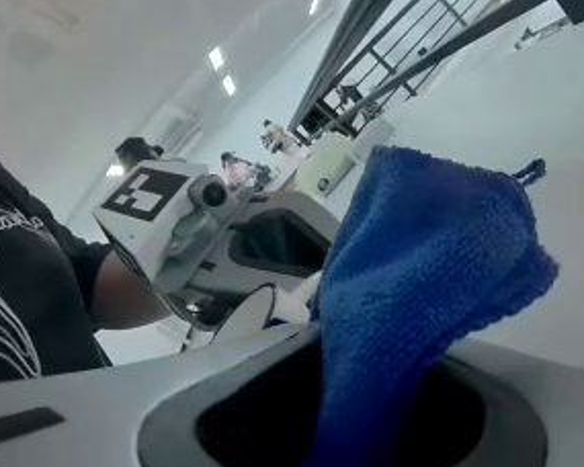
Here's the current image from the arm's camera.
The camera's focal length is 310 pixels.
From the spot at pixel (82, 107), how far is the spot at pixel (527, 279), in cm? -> 436.4 cm
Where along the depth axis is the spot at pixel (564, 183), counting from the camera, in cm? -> 14.0 cm
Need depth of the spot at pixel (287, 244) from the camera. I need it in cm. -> 23.0 cm
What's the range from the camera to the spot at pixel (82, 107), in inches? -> 128.7 in
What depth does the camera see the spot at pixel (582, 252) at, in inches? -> 4.4 in
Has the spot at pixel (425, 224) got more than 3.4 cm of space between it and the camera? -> Yes
